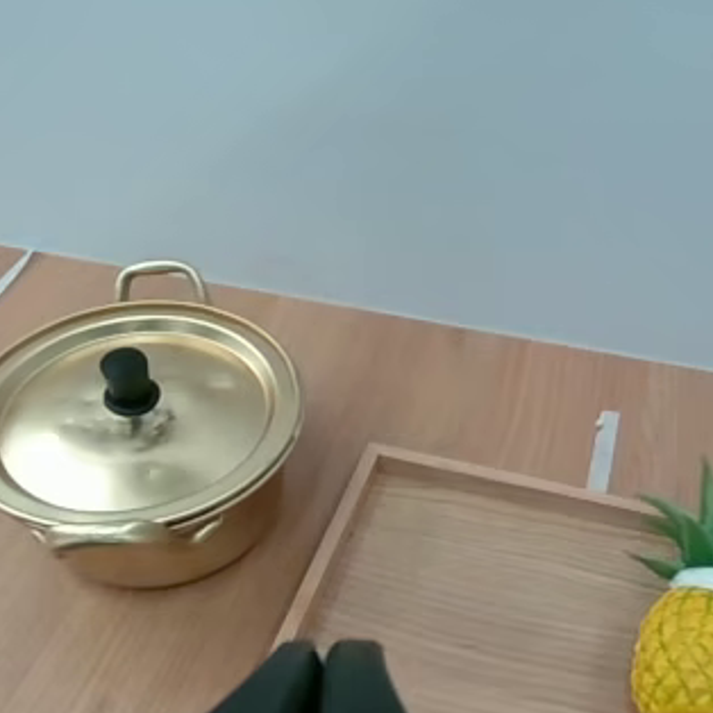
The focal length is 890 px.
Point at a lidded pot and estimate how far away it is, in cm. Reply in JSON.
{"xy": [132, 455], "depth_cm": 42.6}
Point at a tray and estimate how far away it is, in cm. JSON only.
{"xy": [482, 602], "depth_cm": 44.7}
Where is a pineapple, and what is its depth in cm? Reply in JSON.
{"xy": [707, 666], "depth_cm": 36.0}
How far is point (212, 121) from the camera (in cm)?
56.0
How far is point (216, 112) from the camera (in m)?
0.555
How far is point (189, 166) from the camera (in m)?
0.588
